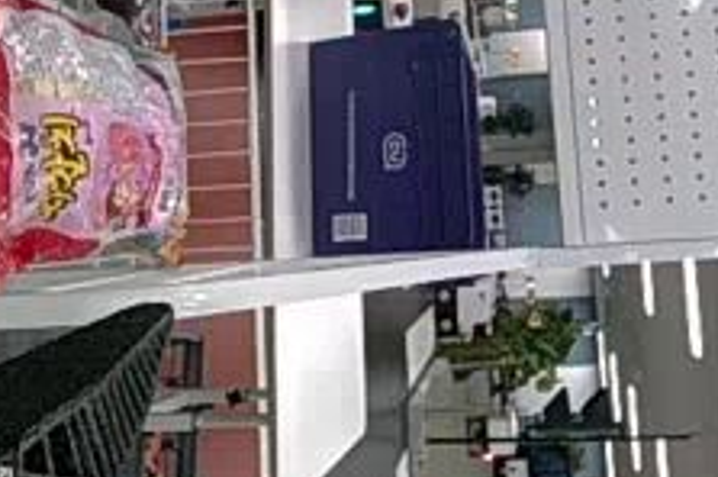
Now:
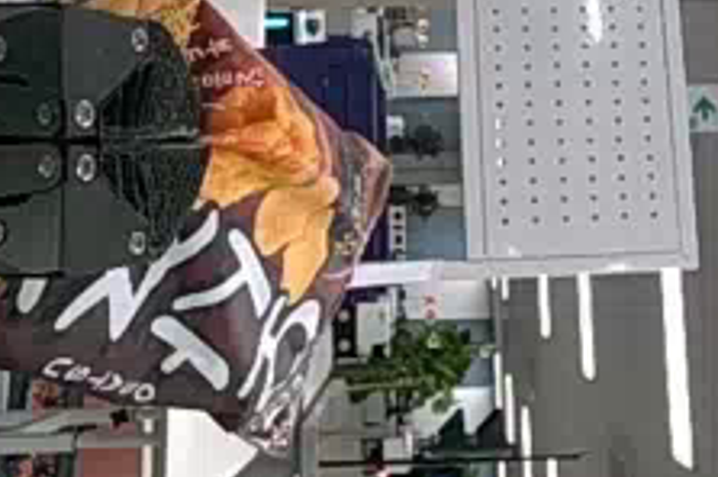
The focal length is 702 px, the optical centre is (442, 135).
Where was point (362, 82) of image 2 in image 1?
[451, 64]
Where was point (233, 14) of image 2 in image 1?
[319, 2]
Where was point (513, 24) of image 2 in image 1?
out of view
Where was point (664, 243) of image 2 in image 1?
out of view
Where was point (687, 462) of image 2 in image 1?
out of view
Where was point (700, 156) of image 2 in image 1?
out of view
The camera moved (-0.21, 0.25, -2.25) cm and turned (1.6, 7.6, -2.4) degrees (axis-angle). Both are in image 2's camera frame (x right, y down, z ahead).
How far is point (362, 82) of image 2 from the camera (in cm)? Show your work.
Same point in image 1: (451, 64)
Lens distortion: small
With the camera's turn undone = (451, 64) rotated by (-1.6, -7.6, 2.4) degrees = (360, 82)
Shift in x = 360 − 362 = -2 px, too small to triangulate
Depth by eye ≈ 141.6 cm
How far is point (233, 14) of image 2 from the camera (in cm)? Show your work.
Same point in image 1: (319, 2)
Lens distortion: small
With the camera's turn undone = (319, 2) rotated by (-1.6, -7.6, 2.4) degrees = (227, 11)
Shift in x = 227 − 233 = -6 px, too small to triangulate
Depth by eye ≈ 158.4 cm
